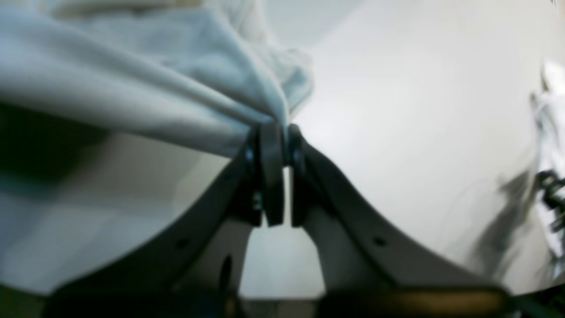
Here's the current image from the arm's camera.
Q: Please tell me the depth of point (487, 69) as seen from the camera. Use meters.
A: 0.360m
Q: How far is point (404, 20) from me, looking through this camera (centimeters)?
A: 28.6cm
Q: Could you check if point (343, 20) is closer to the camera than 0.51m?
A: Yes
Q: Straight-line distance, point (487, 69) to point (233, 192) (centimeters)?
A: 45.3cm
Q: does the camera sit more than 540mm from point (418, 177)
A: No
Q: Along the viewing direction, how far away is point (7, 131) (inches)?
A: 6.4in
